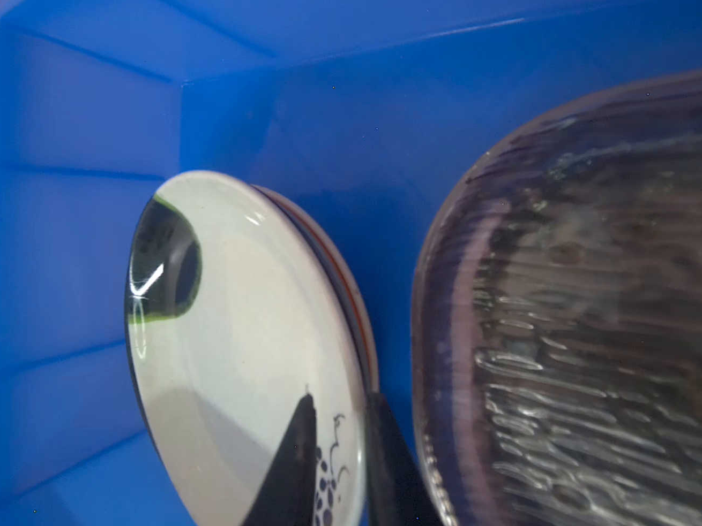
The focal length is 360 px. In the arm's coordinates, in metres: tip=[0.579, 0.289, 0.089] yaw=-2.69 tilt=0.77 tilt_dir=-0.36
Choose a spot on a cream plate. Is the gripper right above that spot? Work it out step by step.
Cream plate: at (237, 332)
Going straight down, the gripper lands at: (356, 403)
Offset right in the picture ≈ -0.075 m
Offset up in the picture ≈ 0.004 m
Picture right, in the arm's axes = (cos(yaw), sin(yaw)) = (cos(-2.69), sin(-2.69)) = (-0.900, -0.436)
Picture up, in the arm's axes = (-sin(yaw), cos(yaw)) = (0.436, -0.900)
Move = offset right × picture right + offset up × picture up = -0.075 × (-0.900, -0.436) + 0.004 × (0.436, -0.900) = (0.069, 0.029) m
Goal = tip + move = (0.579, 0.289) + (0.069, 0.029) = (0.648, 0.318) m
Length of the move = √(0.069² + 0.029²) = 0.075 m
Lined up (within 0.02 m)? 0.075 ≥ 0.02, so no
